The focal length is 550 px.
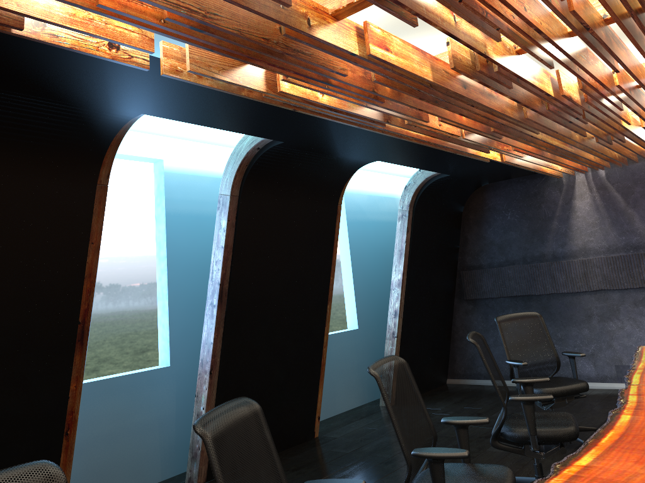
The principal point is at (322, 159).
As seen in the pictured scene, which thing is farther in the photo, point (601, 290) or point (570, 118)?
point (601, 290)

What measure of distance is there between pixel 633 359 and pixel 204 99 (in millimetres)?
4242

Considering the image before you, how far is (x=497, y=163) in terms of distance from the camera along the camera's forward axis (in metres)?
7.11

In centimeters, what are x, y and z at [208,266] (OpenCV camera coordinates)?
(-132, 126, 643)

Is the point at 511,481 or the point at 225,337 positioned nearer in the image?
the point at 511,481

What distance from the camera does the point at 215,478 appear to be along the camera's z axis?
2.06 m

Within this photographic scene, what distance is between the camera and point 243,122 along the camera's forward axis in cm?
442

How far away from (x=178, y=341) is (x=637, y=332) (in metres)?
5.89

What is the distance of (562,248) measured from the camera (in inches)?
316

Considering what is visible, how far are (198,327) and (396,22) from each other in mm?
4012

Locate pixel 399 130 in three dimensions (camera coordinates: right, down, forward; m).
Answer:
(0.66, -0.25, 4.79)

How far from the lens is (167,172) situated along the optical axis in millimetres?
6282

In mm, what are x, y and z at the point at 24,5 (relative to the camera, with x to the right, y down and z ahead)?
(-1249, -642, 2319)

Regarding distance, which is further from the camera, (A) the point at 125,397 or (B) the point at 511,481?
(A) the point at 125,397

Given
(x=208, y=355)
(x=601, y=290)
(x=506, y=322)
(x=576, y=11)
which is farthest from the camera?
(x=601, y=290)

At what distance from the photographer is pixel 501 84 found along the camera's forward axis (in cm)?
379

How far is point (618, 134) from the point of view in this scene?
19.0ft

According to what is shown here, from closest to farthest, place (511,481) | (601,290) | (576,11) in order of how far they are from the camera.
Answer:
(576,11)
(511,481)
(601,290)

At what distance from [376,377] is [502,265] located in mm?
6032

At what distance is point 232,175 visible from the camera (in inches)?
211

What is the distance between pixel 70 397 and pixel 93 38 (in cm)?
295

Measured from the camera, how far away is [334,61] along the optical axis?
128 inches

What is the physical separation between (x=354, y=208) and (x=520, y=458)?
4.50 meters
